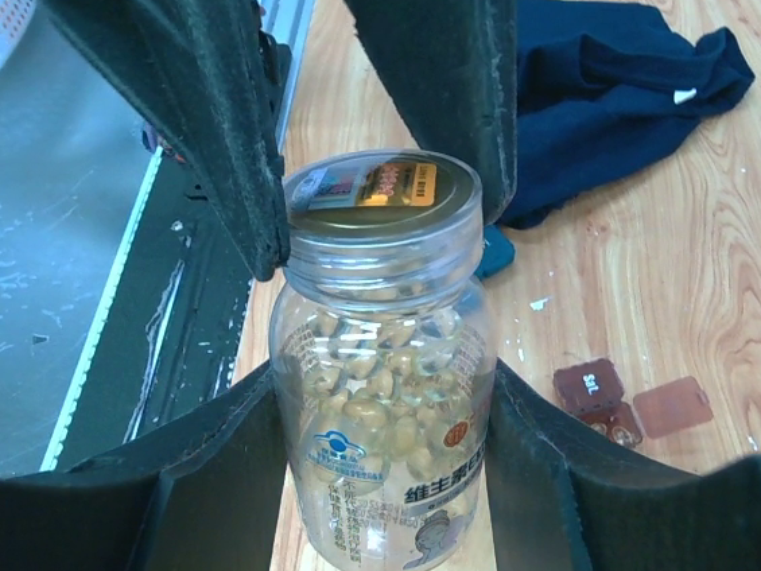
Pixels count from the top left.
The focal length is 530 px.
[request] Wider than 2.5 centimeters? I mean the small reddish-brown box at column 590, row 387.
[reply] yes
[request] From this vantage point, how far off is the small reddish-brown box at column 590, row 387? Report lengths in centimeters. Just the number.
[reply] 33.0
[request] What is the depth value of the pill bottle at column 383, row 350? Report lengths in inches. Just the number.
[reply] 3.8
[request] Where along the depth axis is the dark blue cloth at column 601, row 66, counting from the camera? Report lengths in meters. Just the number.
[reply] 0.393
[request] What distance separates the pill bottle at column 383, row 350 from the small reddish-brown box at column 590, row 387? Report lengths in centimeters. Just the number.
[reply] 26.5
